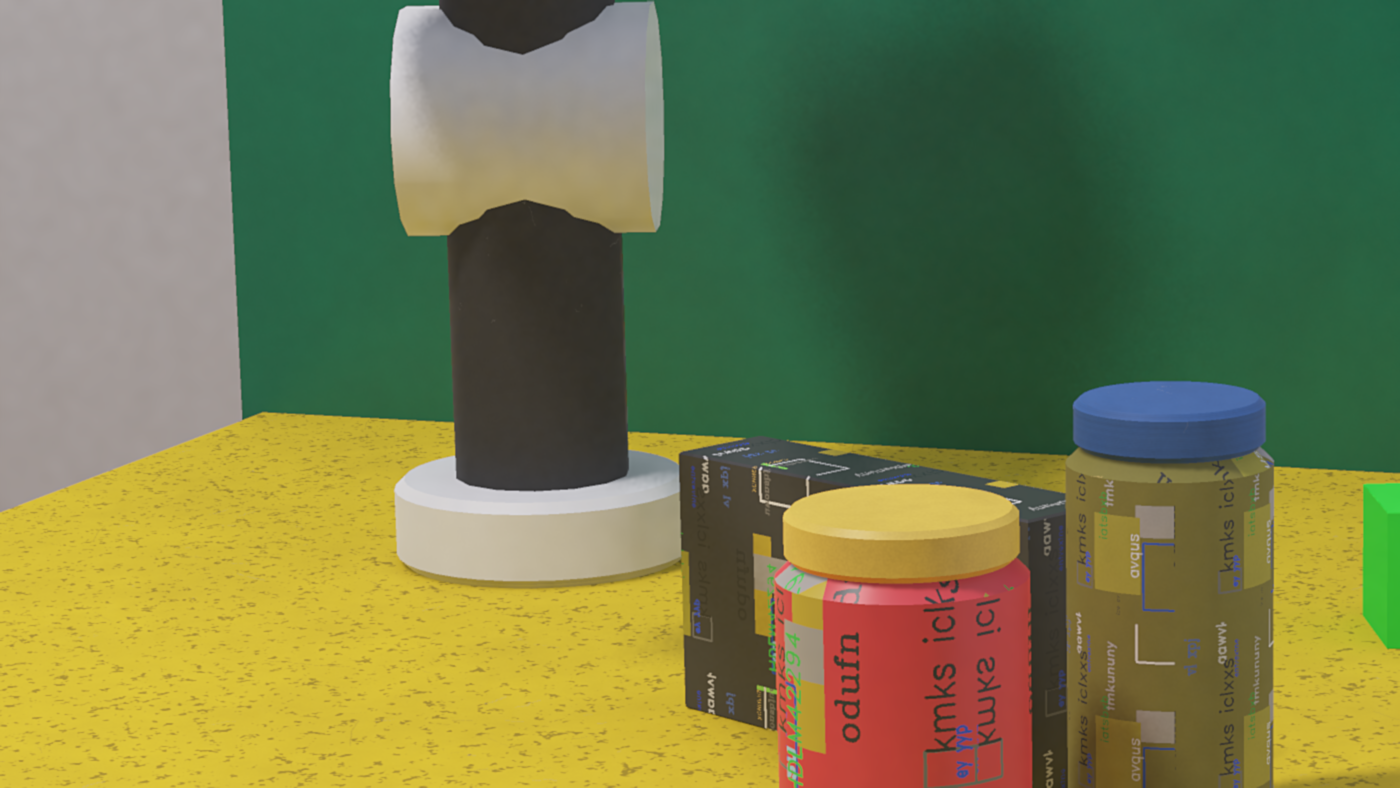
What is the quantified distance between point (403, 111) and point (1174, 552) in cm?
48.1

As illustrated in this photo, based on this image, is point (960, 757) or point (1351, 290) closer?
point (960, 757)

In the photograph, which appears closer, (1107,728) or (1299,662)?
(1107,728)

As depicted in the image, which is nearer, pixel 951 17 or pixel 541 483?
pixel 541 483

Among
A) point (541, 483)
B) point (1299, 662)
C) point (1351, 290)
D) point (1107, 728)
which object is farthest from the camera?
point (1351, 290)

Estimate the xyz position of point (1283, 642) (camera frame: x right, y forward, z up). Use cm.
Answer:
(21.6, 142.3, -9.2)

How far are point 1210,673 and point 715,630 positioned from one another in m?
0.234

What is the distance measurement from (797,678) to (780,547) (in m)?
0.204

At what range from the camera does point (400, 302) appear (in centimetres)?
188.8

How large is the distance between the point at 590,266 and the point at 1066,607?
1.227 feet

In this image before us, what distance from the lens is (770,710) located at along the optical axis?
4.326ft

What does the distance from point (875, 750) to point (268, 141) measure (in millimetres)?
882

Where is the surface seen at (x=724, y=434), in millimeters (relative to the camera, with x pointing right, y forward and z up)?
(12, 1835, -19)

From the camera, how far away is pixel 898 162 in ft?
5.828

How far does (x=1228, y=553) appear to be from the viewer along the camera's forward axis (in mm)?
1149

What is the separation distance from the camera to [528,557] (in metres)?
1.532

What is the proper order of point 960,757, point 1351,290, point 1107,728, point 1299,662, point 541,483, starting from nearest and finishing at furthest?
point 960,757, point 1107,728, point 1299,662, point 541,483, point 1351,290

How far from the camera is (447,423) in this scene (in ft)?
6.191

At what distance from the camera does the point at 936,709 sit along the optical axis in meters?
1.085

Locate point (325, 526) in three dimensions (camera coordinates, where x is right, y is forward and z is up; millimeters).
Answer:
(-162, 1662, -57)

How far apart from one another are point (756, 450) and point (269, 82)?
0.630 meters

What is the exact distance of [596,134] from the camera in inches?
59.60

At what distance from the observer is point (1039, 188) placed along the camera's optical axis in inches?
69.01
